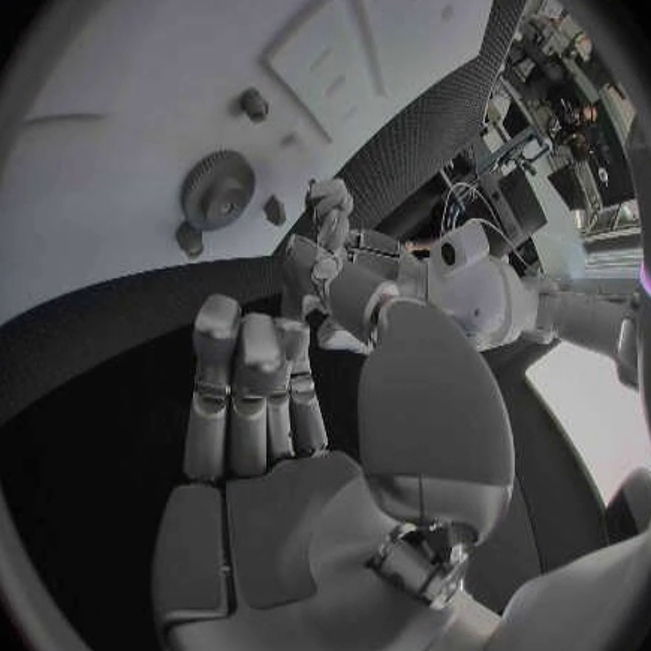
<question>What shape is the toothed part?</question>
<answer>Round, with a raised hub</answer>
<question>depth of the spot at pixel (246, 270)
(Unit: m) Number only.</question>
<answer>0.301</answer>
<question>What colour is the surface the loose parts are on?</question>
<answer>White or light grey</answer>
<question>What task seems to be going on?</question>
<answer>Robot hands handling or assembling small parts</answer>
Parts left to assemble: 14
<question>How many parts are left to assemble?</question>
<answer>There are 14 parts left to assemble.</answer>
